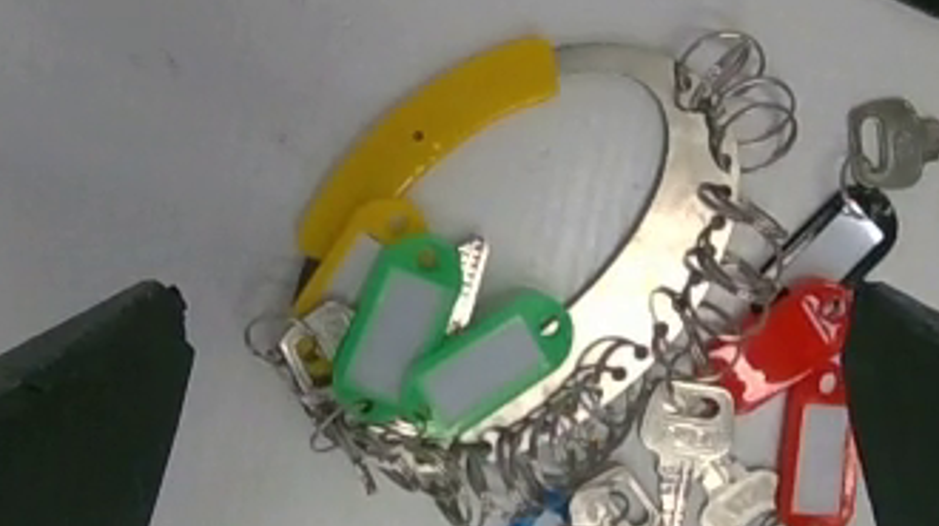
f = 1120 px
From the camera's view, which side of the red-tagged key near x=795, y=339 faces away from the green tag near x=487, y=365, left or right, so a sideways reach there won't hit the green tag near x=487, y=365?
right
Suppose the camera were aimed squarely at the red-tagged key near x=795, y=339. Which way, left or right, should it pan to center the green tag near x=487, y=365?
left
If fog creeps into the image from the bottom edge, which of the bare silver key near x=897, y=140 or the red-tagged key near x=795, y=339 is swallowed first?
the red-tagged key
